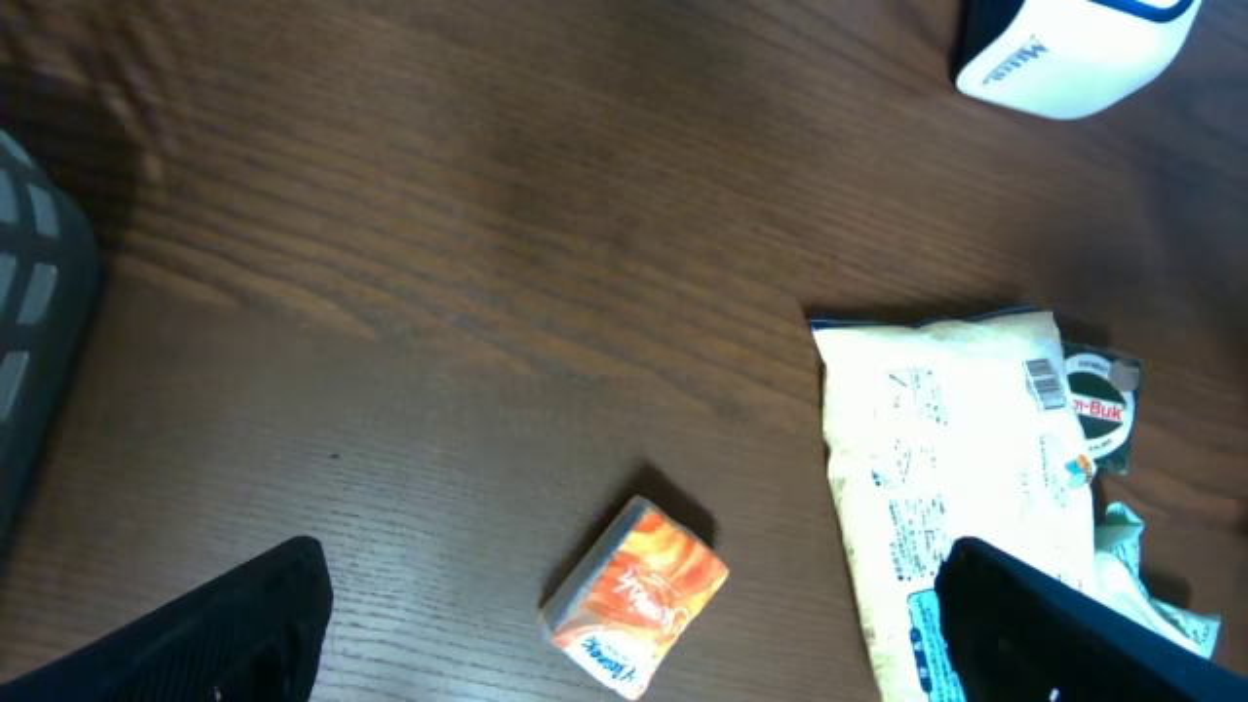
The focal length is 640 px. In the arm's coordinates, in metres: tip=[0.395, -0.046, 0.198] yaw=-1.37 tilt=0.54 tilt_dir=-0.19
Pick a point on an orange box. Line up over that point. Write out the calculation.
Orange box: pixel (648, 576)
Where the gripper would land: (527, 440)
Gap right in the image ≈ 0.051 m
Gap up in the image ≈ -0.057 m
Image right, in the arm's axes = (cos(yaw), sin(yaw)) = (cos(-1.37), sin(-1.37)) = (0.199, -0.980)
Image up, in the arm's axes = (-sin(yaw), cos(yaw)) = (0.980, 0.199)
Move = gap right × image right + gap up × image up = 0.051 × (0.199, -0.980) + (-0.057) × (0.980, 0.199) = (-0.046, -0.061) m
Target = tip + move = (0.395, -0.046) + (-0.046, -0.061) = (0.349, -0.107) m
Length of the move = √((-0.046)² + (-0.061)²) = 0.076 m
Lined up to begin with (within 0.02 m)? 0.076 ≥ 0.02, so no
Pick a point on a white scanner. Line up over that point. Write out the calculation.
White scanner: pixel (1059, 55)
Where the gripper would land: (527, 440)
Gap right in the image ≈ 0.246 m
Gap up in the image ≈ 0.186 m
Image right, in the arm's axes = (cos(yaw), sin(yaw)) = (cos(-1.37), sin(-1.37)) = (0.199, -0.980)
Image up, in the arm's axes = (-sin(yaw), cos(yaw)) = (0.980, 0.199)
Move = gap right × image right + gap up × image up = 0.246 × (0.199, -0.980) + 0.186 × (0.980, 0.199) = (0.231, -0.204) m
Target = tip + move = (0.395, -0.046) + (0.231, -0.204) = (0.626, -0.250) m
Length of the move = √(0.231² + (-0.204)²) = 0.308 m
Lined up to begin with (within 0.02 m)? 0.308 ≥ 0.02, so no
